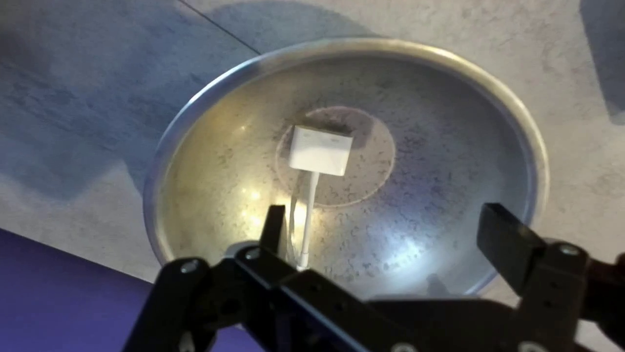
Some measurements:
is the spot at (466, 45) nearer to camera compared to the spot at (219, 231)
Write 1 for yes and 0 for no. 1
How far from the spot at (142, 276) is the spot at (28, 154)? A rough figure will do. 13cm
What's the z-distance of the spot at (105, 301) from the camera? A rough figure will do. 28cm
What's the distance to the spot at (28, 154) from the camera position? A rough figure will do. 24cm
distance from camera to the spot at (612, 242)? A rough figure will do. 30cm
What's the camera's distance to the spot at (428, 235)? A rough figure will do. 25cm
